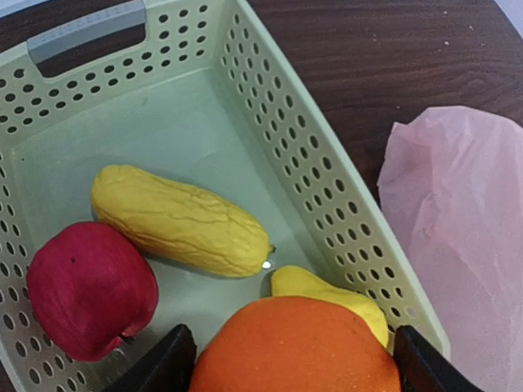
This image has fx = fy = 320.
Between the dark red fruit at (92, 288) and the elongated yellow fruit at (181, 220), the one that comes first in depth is the dark red fruit.
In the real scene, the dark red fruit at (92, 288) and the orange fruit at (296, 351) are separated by 4 inches, point to point.
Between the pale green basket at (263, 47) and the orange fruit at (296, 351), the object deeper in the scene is the pale green basket.
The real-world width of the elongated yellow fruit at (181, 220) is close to 2 inches.
